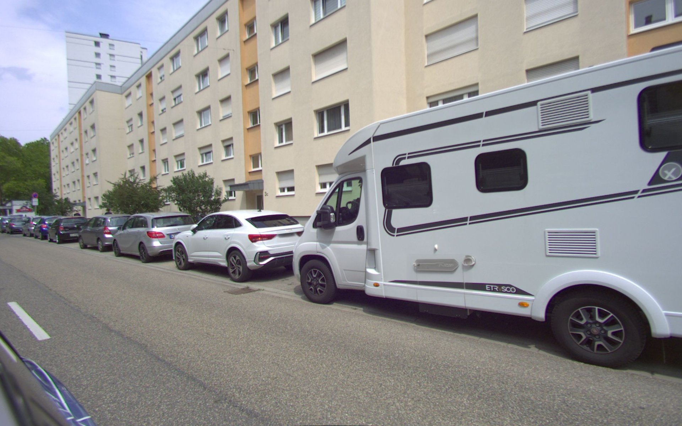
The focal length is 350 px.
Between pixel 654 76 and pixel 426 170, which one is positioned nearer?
pixel 654 76

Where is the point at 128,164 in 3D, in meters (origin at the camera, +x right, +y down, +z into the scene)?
(-23.81, -5.25, 40.77)

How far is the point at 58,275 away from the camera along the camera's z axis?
30.6 ft

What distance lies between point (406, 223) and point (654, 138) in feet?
8.10

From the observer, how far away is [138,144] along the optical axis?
125ft

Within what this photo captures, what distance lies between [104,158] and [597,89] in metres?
47.1

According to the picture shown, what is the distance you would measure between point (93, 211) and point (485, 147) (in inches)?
1990

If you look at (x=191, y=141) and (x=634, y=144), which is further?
(x=191, y=141)

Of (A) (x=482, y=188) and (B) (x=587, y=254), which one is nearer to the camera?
(B) (x=587, y=254)

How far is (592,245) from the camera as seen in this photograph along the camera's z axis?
10.8ft

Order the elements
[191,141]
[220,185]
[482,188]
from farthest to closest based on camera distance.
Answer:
[191,141], [220,185], [482,188]

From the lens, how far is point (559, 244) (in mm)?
3453

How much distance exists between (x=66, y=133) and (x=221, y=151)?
47025 mm

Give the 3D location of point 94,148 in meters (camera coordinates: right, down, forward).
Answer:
(-28.35, -7.20, 41.66)

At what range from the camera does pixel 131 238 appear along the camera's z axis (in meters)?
11.8

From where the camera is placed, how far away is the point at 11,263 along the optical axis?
1208cm

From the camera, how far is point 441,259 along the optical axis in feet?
13.9

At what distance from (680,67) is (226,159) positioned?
24.9 meters

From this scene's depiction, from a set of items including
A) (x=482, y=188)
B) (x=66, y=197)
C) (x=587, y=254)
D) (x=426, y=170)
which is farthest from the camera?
(x=66, y=197)

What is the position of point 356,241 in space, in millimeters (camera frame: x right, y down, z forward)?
(309, 421, 5221)

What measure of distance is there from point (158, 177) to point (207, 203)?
46.3ft

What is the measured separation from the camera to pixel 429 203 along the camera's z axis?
14.1ft

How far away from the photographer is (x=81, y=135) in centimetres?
4770
